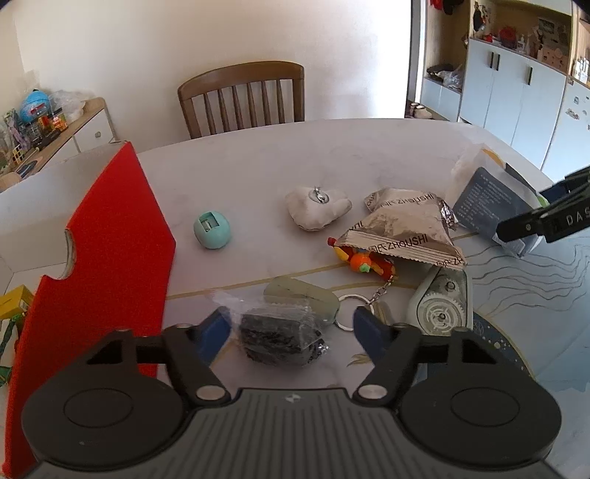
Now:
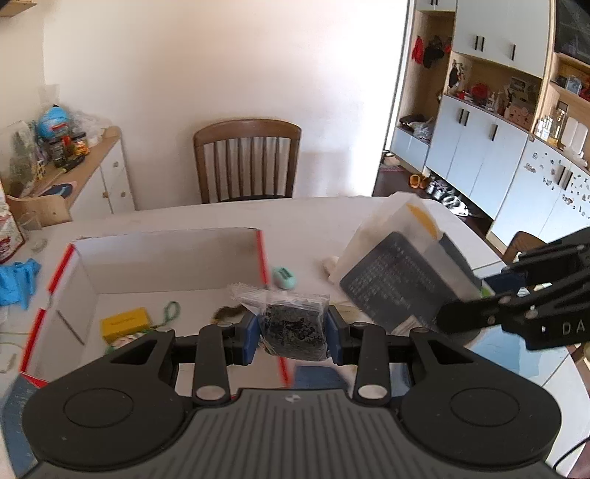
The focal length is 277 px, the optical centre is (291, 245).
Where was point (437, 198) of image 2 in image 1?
hidden
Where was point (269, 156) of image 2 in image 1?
[270, 103]
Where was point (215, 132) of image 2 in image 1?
[203, 82]
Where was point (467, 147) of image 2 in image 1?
[502, 93]
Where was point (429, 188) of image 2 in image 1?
hidden
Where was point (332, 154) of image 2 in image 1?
[347, 97]
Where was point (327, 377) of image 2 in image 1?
hidden
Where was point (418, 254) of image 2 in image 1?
moved
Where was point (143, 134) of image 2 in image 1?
[128, 99]
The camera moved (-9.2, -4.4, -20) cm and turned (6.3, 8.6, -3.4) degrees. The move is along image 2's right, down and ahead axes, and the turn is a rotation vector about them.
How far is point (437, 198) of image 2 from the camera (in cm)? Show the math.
In image 1: hidden, so can't triangulate
Depth by eye ≈ 231.8 cm
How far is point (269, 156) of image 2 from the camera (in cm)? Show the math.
In image 1: (270, 103)
Lens distortion: too large to triangulate
Depth by eye ≈ 117.5 cm
